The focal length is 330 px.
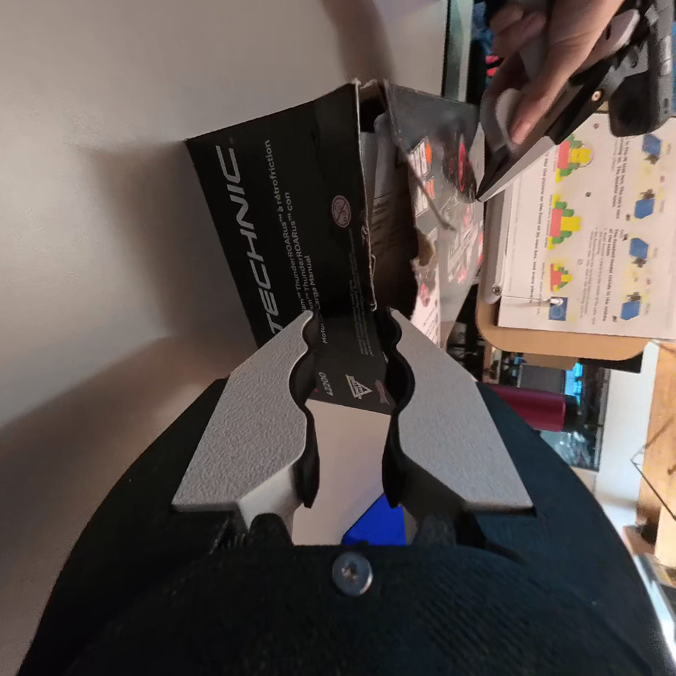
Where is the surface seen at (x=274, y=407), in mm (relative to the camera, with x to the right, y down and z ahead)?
(-16, 18, 84)

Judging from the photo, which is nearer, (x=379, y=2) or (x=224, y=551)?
(x=224, y=551)

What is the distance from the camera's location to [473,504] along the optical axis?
0.06 m

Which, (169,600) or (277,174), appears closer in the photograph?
(169,600)

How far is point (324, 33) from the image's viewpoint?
0.756 ft

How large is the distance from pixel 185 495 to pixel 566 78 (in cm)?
34.8

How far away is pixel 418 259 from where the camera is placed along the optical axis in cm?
15.1

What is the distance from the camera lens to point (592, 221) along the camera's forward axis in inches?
16.52

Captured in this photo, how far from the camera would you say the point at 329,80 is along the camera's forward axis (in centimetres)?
24.0

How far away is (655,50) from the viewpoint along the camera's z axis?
9.87 inches

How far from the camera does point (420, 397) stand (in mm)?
86

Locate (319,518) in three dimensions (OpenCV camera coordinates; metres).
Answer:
(-0.015, 0.151, 0.275)

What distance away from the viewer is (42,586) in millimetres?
115

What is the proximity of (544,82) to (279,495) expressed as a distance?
1.079ft

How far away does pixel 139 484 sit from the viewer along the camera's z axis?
0.220 ft

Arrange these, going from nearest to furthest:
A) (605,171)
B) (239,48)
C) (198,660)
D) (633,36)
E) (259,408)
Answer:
1. (198,660)
2. (259,408)
3. (239,48)
4. (633,36)
5. (605,171)

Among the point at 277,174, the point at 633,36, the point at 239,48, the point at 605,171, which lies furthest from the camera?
the point at 605,171

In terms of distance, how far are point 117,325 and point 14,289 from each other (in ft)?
0.10

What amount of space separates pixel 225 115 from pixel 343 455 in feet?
0.87

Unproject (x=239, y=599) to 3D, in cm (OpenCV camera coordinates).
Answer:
(-1.4, 3.7, 4.7)

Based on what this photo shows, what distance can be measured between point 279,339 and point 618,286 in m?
0.50

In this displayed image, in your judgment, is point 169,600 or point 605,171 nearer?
point 169,600

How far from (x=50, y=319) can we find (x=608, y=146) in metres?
0.59
